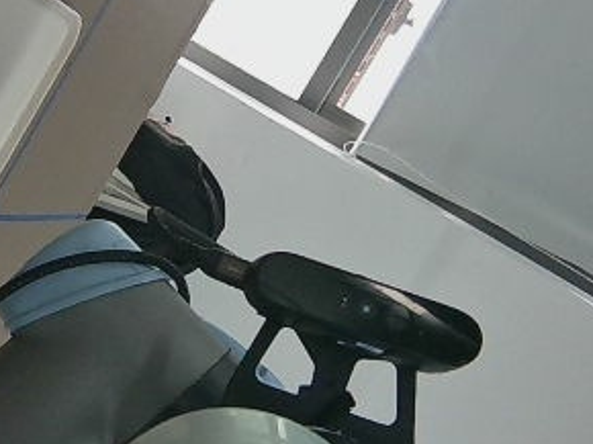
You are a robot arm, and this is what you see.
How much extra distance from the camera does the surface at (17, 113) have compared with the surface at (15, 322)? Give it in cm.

50.9 cm

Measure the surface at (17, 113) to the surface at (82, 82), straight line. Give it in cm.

14.5 cm

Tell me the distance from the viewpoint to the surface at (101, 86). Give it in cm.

116.0 cm

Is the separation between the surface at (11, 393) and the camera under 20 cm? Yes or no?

no

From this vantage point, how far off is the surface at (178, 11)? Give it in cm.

127.2 cm

